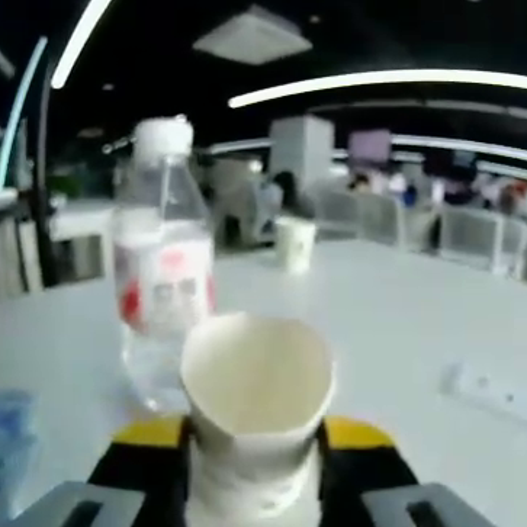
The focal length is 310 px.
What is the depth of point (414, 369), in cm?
23.5
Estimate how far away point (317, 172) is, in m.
5.089
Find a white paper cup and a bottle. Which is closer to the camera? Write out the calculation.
White paper cup: at (256, 373), depth ≈ 10.2 cm
Bottle: at (163, 235), depth ≈ 15.0 cm
Comparison: 10.2 < 15.0
Closer to the camera: white paper cup
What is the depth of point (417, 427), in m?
0.168
